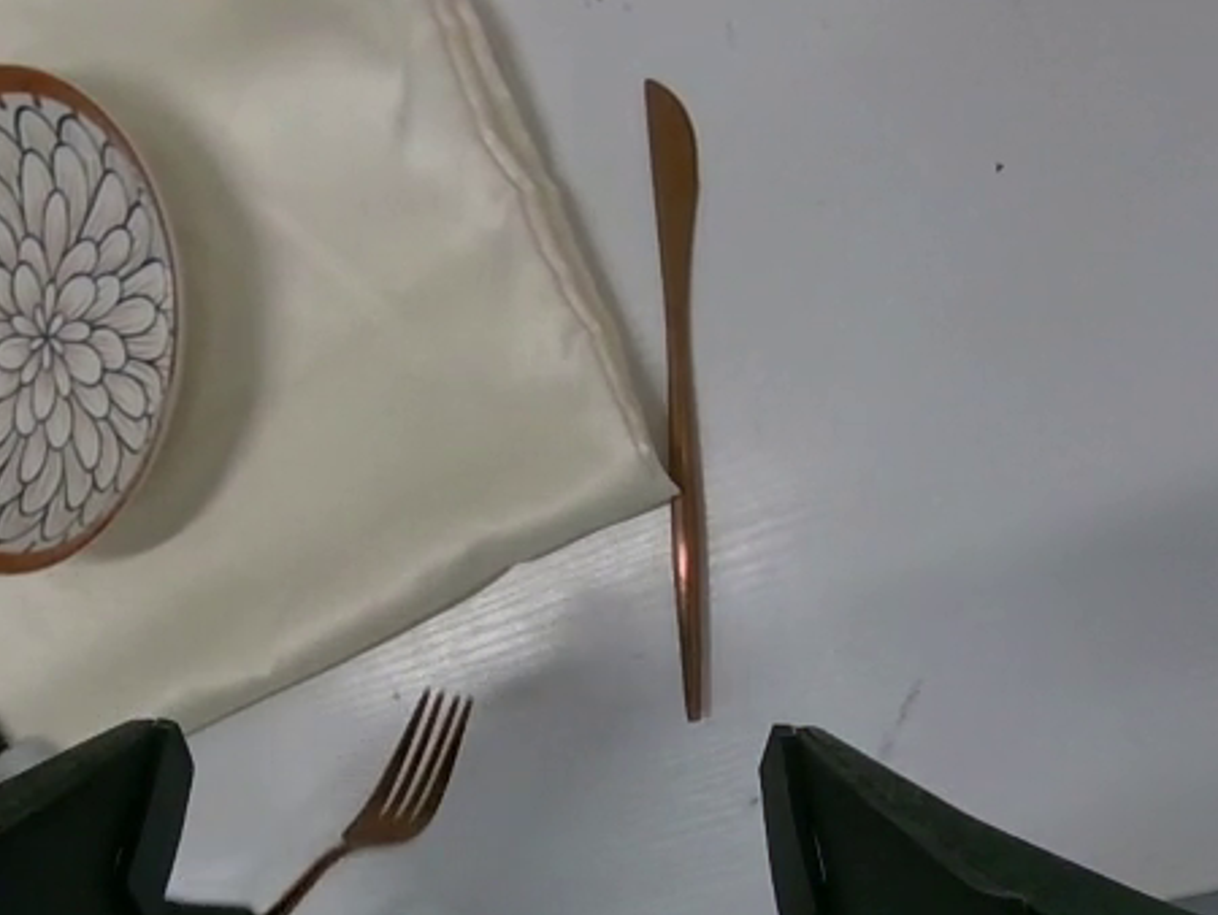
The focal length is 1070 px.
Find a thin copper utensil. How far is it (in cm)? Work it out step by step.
Pixel: (669, 125)
Edges: (669, 89), (705, 713)
Size in the image = sqrt((705 - 669)**2 + (713 - 89)**2) = 625 px
Physical size ~ 20.7 cm
Distance from the camera = focal length * physical size / size in the image = 1070 * 20.7 / 625 = 35.4 cm
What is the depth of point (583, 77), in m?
0.358
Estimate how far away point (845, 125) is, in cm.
32.5
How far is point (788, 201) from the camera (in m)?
0.335
